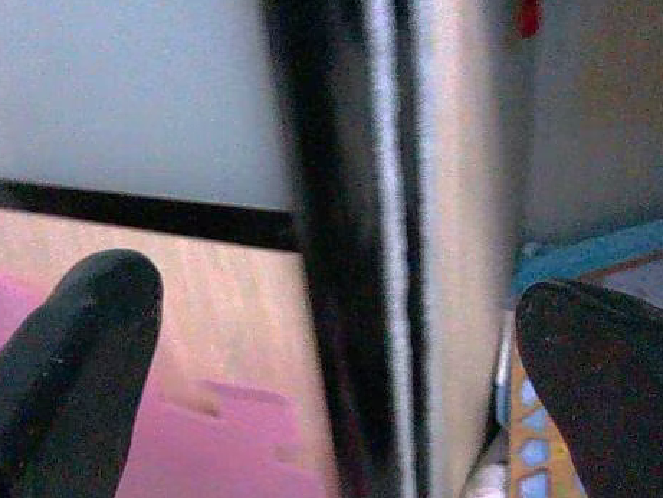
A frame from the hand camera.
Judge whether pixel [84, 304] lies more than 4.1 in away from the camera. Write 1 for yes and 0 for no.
0

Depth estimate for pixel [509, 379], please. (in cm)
About 60.0 cm.

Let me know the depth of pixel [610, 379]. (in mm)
Approximately 78 mm.

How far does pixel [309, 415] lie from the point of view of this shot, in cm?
That's 29.4 cm.

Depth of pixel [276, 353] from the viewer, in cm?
Looks like 27.6 cm.

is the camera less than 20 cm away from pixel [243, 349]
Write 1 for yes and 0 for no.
0

